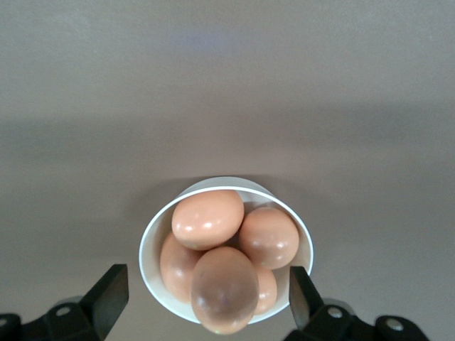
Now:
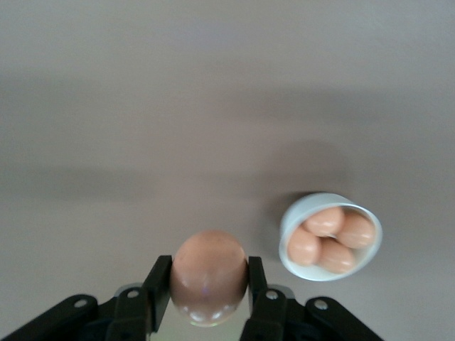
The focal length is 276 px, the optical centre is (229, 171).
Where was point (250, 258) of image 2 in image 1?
on the gripper
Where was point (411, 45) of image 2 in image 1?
out of view
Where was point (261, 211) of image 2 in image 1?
[130, 214]
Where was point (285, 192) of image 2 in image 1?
[158, 181]
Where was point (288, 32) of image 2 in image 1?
out of view
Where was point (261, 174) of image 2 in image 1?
[109, 153]
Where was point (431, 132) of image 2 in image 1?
[386, 56]
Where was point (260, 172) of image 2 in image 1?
[107, 149]
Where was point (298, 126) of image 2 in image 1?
[145, 64]
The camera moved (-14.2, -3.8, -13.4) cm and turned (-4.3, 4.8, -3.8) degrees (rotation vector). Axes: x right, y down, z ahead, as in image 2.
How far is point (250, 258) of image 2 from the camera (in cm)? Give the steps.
Match in image 1: it moves with the camera, so can't triangulate
Depth ≈ 15.1 cm
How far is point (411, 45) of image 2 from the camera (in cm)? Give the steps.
Match in image 1: out of view, so can't triangulate
Depth ≈ 27.6 cm
